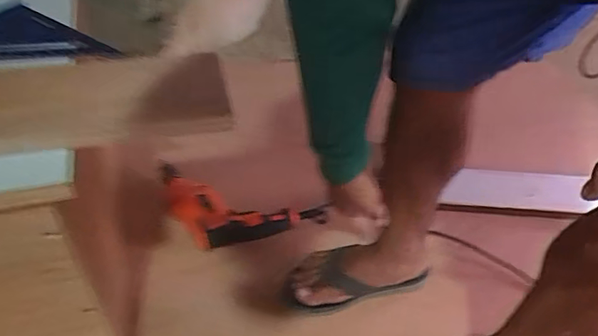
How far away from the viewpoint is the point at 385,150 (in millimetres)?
730

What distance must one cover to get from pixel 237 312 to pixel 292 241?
0.162 metres

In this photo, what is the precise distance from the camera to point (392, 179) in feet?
2.449

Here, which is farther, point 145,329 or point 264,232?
point 264,232

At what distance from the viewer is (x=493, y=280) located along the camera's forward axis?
2.860ft

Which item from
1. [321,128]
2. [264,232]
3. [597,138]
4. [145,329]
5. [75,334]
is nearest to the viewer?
[321,128]

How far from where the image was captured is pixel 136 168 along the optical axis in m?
1.098

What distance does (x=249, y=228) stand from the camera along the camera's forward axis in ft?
3.108

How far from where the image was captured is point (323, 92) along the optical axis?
585 mm

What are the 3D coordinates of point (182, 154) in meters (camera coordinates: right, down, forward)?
(-0.245, -0.027, 1.083)

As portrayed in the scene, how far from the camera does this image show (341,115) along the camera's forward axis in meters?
0.606

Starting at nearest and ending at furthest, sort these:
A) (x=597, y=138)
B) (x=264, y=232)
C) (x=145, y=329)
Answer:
(x=145, y=329) → (x=264, y=232) → (x=597, y=138)

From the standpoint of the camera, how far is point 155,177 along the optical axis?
115.1 cm

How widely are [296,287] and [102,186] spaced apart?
1.277ft

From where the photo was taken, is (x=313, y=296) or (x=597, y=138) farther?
(x=597, y=138)

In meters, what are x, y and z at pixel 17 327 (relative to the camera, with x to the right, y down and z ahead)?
(-0.347, 0.197, 0.623)

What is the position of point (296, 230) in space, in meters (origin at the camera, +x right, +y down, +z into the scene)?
(-0.005, 0.116, 0.941)

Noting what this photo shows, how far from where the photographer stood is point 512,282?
867mm

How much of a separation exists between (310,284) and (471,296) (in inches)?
10.88

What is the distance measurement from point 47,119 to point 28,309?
11.33 inches

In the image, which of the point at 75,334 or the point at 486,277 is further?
the point at 486,277

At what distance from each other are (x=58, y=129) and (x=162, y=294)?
1.550 feet

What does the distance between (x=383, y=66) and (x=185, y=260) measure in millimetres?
562
